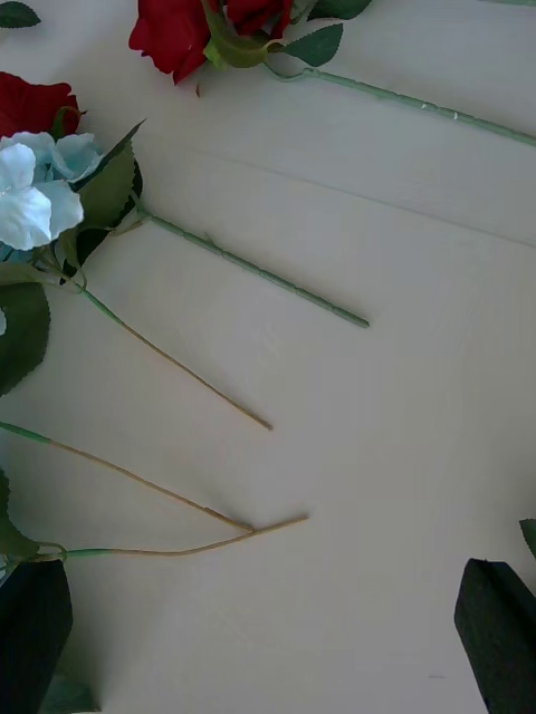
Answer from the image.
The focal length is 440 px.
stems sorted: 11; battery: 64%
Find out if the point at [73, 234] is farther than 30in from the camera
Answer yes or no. No
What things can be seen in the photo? There are red roses, pale blue flowers, green leaves, stems, a pale flat surface and two dark gripper fingers.
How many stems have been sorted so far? So far, 11 stems have been sorted.
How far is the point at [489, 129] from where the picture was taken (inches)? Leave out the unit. 13.8
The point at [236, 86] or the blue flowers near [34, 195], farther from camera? point at [236, 86]
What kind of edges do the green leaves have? Finely jagged, saw-toothed edges
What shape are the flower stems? The stems are long and thin, like slender rods.
